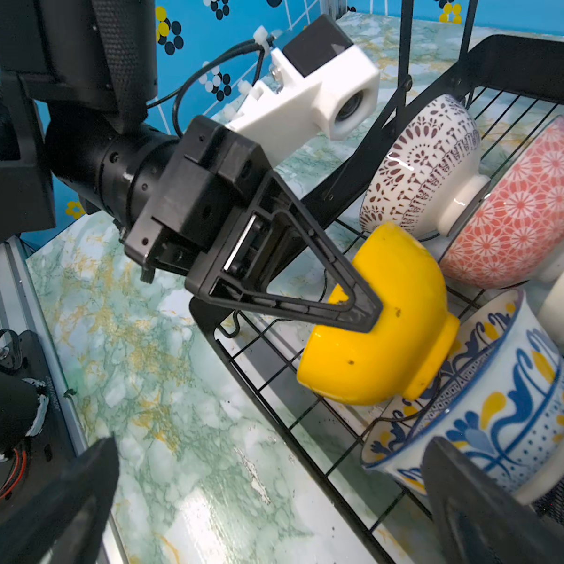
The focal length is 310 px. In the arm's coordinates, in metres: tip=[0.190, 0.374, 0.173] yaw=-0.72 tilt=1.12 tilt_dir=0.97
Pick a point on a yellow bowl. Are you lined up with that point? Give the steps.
Yellow bowl: at (358, 369)
Going straight down, the gripper lands at: (318, 498)
Gap right in the picture: about 0.034 m
Gap up in the picture: about 0.042 m
Picture right, in the arm's axes = (cos(yaw), sin(yaw)) = (cos(-0.72), sin(-0.72)) = (0.752, -0.659)
Picture up, in the arm's axes = (-sin(yaw), cos(yaw)) = (0.659, 0.752)
Move = gap right * picture right + gap up * picture up = 0.034 * (0.752, -0.659) + 0.042 * (0.659, 0.752) = (0.053, 0.009) m
Target = tip + move = (0.190, 0.374) + (0.053, 0.009) = (0.243, 0.383) m
Distance to move = sqrt(0.053^2 + 0.009^2) = 0.054 m
Lined up (within 0.02 m)? 0.054 >= 0.02, so no
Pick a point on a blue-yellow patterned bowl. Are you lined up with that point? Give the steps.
Blue-yellow patterned bowl: at (496, 402)
Going straight down, the gripper lands at: (318, 498)
Gap right in the picture: about 0.082 m
Gap up in the picture: about 0.020 m
Picture right, in the arm's axes = (cos(yaw), sin(yaw)) = (cos(-0.72), sin(-0.72)) = (0.752, -0.659)
Picture up, in the arm's axes = (-sin(yaw), cos(yaw)) = (0.659, 0.752)
Move = gap right * picture right + gap up * picture up = 0.082 * (0.752, -0.659) + 0.020 * (0.659, 0.752) = (0.075, -0.039) m
Target = tip + move = (0.190, 0.374) + (0.075, -0.039) = (0.265, 0.335) m
Distance to move = sqrt(0.075^2 + (-0.039)^2) = 0.085 m
Lined up (within 0.02 m)? 0.085 >= 0.02, so no
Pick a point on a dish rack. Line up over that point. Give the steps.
Dish rack: at (521, 81)
Going straight down, the gripper lands at: (318, 498)
Gap right in the picture: about 0.249 m
Gap up in the picture: about 0.338 m
Picture right, in the arm's axes = (cos(yaw), sin(yaw)) = (cos(-0.72), sin(-0.72)) = (0.752, -0.659)
Picture up, in the arm's axes = (-sin(yaw), cos(yaw)) = (0.659, 0.752)
Move = gap right * picture right + gap up * picture up = 0.249 * (0.752, -0.659) + 0.338 * (0.659, 0.752) = (0.410, 0.090) m
Target = tip + move = (0.190, 0.374) + (0.410, 0.090) = (0.600, 0.464) m
Distance to move = sqrt(0.410^2 + 0.090^2) = 0.420 m
Lined up before the move (within 0.02 m)? 0.420 >= 0.02, so no
